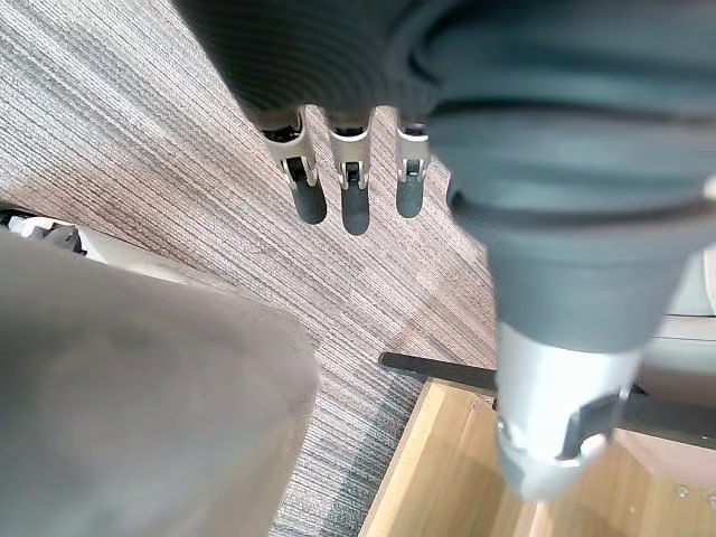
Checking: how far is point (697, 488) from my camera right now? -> Roughly 30.4 cm.
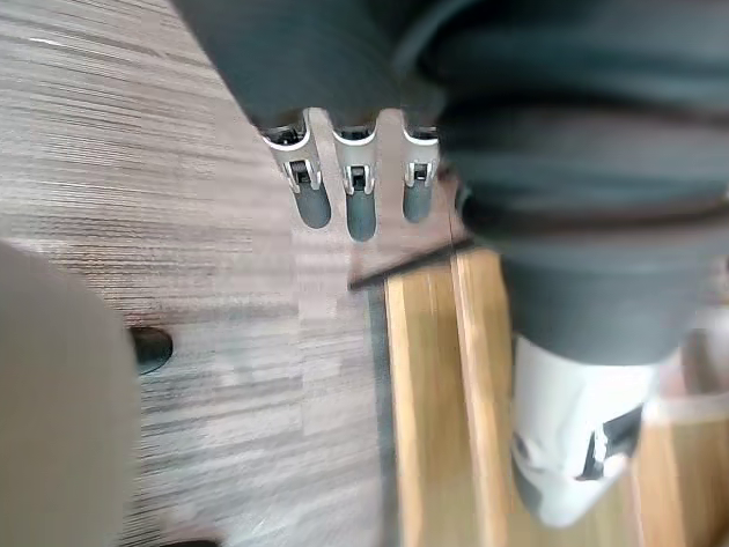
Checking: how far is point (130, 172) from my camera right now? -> Roughly 51.5 cm.
